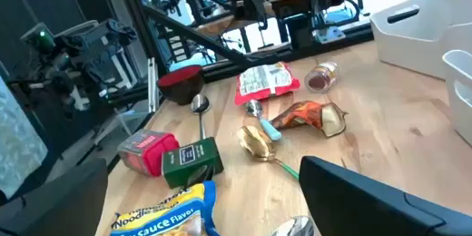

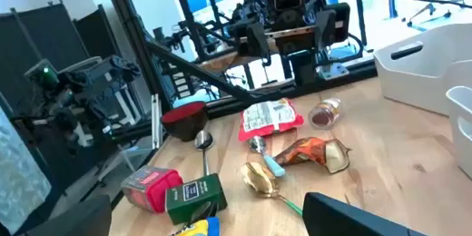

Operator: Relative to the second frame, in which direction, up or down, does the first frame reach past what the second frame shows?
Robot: down
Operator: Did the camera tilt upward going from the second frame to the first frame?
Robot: no
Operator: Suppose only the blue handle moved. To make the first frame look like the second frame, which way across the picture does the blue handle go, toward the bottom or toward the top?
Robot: toward the bottom
